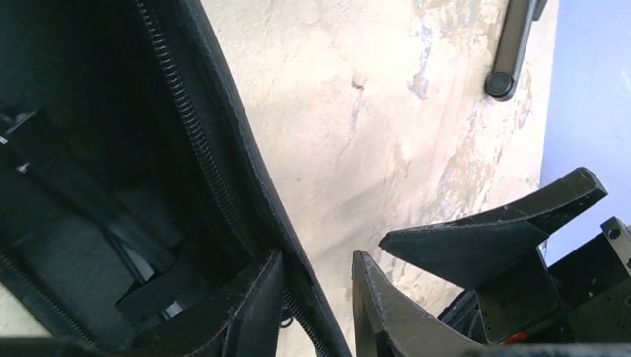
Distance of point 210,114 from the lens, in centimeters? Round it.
13 cm

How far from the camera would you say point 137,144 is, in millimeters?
182 mm

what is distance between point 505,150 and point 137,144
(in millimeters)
440 mm

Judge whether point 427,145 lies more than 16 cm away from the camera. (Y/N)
Y

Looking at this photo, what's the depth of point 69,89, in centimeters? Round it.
16 cm

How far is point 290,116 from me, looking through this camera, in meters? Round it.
0.24 m

